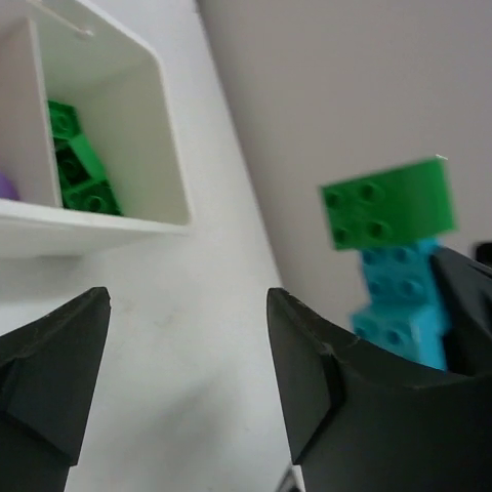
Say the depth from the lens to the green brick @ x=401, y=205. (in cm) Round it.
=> 16cm
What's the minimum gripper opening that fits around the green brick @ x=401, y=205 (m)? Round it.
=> 0.03m
